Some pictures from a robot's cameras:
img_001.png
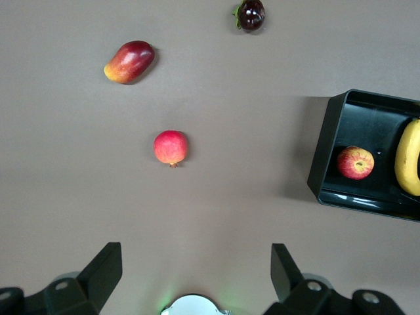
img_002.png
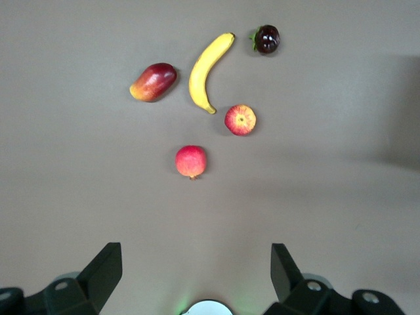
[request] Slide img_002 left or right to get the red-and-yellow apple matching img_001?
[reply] Right.
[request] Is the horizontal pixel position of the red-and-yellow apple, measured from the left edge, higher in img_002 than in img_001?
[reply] No.
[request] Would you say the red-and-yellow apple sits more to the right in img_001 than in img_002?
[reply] Yes.
